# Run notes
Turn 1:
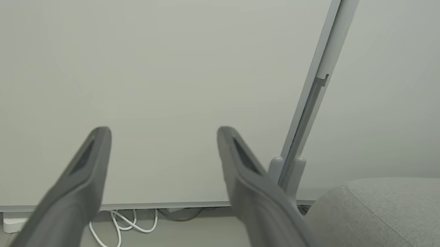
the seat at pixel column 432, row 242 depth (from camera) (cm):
48.0
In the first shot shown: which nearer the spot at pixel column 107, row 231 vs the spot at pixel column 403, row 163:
spot at pixel column 107, row 231
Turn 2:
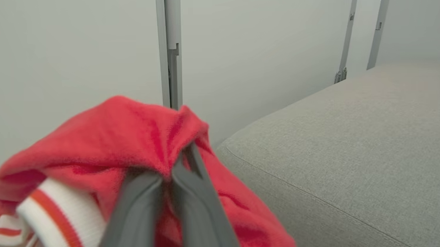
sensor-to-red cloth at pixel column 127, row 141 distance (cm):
7.6
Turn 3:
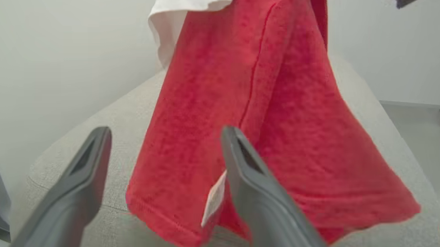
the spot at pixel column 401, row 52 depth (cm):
125.1
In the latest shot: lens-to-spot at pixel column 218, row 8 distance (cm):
18.0
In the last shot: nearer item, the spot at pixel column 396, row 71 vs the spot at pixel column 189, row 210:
spot at pixel column 189, row 210
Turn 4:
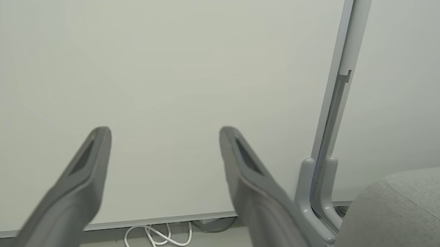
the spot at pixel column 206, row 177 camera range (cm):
79.4
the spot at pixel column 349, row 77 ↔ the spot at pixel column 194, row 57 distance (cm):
43.7
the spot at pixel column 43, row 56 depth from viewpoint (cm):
55.3
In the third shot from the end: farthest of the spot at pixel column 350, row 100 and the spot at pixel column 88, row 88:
spot at pixel column 350, row 100
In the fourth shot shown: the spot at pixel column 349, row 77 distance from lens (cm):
82.8
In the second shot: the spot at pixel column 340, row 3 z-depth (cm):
133.1
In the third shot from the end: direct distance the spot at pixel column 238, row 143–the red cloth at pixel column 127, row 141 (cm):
53.6
